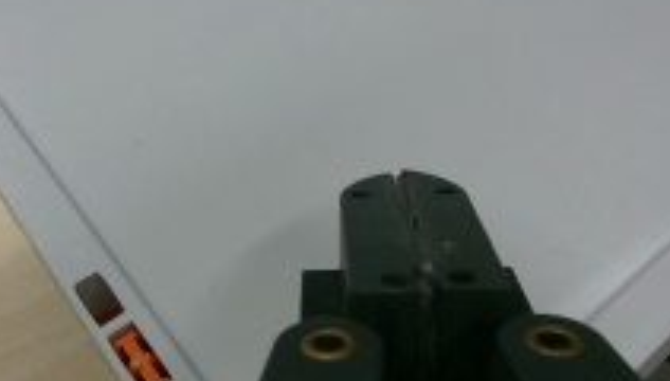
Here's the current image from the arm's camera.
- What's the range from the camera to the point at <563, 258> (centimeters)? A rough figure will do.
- 11cm
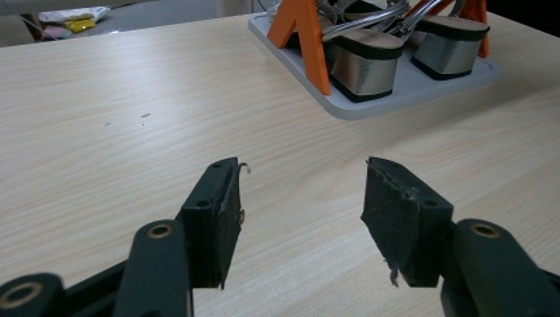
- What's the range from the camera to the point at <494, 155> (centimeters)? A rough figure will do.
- 25cm
